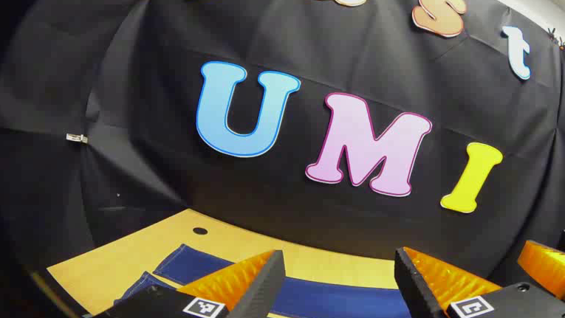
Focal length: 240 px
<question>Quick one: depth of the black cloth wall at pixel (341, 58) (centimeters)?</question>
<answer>The camera is separated from the black cloth wall at pixel (341, 58) by 64.1 cm.</answer>
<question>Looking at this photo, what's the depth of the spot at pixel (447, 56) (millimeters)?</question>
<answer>The spot at pixel (447, 56) sits 569 mm from the camera.</answer>
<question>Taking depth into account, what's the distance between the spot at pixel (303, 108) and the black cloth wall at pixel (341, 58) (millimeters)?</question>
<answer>The vector from the spot at pixel (303, 108) to the black cloth wall at pixel (341, 58) has a length of 210 mm.</answer>
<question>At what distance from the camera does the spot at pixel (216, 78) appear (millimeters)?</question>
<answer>Seen from the camera, the spot at pixel (216, 78) lies at a depth of 723 mm.</answer>
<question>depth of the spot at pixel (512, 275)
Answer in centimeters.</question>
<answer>In this image, the depth of the spot at pixel (512, 275) is roughly 49.3 cm.</answer>
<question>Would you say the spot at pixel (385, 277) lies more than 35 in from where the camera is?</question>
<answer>No.</answer>
